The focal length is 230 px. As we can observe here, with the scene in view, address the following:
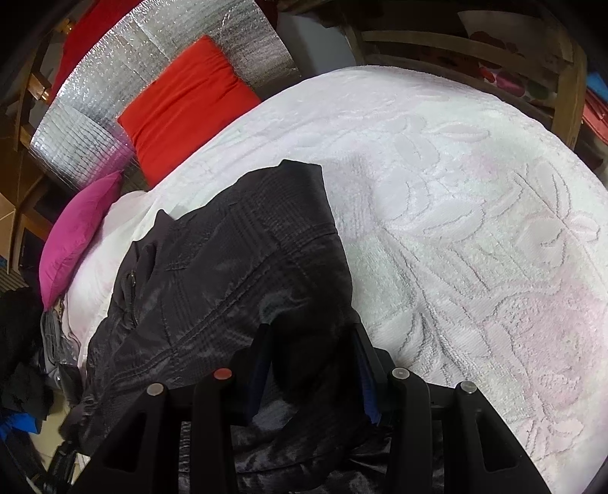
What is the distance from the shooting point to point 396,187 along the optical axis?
16.8 centimetres

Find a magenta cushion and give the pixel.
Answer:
(76, 236)

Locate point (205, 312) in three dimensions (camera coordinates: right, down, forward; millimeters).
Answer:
(-71, 31, 149)

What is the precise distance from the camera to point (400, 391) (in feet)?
0.216

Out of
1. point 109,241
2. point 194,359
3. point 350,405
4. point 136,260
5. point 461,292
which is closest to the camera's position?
point 350,405

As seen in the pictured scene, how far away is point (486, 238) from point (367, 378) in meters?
0.122

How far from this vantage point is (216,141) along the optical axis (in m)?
0.410

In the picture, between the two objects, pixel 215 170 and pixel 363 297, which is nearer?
pixel 363 297

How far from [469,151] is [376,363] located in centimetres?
19.8

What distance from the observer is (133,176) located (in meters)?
0.639

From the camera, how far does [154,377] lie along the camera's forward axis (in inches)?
6.04

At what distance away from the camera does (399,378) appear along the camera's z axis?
71 mm

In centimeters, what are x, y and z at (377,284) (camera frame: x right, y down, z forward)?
(4.4, 1.0, 14.4)

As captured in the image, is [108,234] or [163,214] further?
[108,234]

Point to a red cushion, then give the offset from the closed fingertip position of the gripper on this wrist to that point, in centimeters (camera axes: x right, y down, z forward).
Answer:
[182,103], offset (-34.4, -48.9, 32.5)

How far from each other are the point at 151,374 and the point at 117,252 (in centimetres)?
39.5

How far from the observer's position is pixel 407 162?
0.175 meters

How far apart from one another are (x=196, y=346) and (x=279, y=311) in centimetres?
7.9

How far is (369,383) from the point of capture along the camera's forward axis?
7.5 cm

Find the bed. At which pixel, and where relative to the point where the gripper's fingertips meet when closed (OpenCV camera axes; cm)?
[475,198], offset (12.3, -8.8, 0.6)
